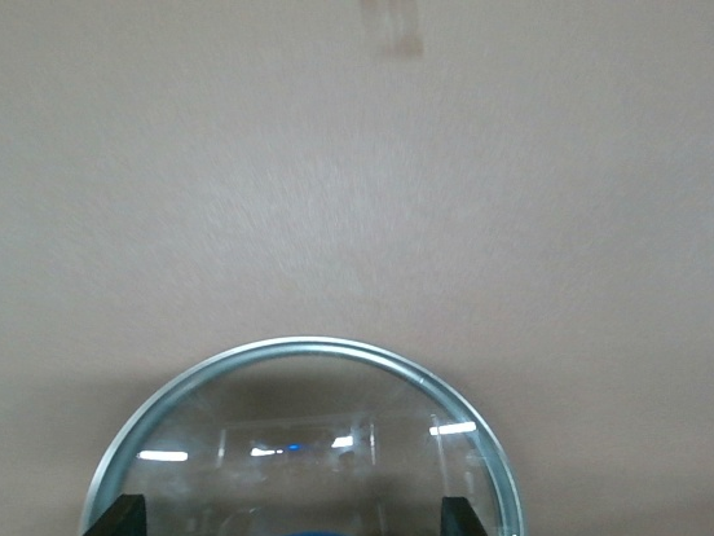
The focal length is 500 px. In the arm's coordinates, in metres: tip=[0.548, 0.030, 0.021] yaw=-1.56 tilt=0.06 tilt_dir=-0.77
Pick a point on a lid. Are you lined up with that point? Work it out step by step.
Lid: pixel (302, 434)
Going straight down, the gripper lands at: (295, 506)
Error right in the image ≈ 0.002 m
Error up in the image ≈ 0.015 m
Image right, in the arm's axes = (cos(yaw), sin(yaw)) = (cos(-1.56), sin(-1.56)) = (0.011, -1.000)
Image up, in the arm's axes = (-sin(yaw), cos(yaw)) = (1.000, 0.011)
Move = error right · image right + error up · image up = 0.002 · (0.011, -1.000) + 0.015 · (1.000, 0.011) = (0.015, -0.002) m
Target = tip + move = (0.548, 0.030) + (0.015, -0.002) = (0.563, 0.028) m
Distance to move = √(0.015² + (-0.002)²) = 0.015 m
Lined up (within 0.02 m)? 0.015 < 0.02, so yes
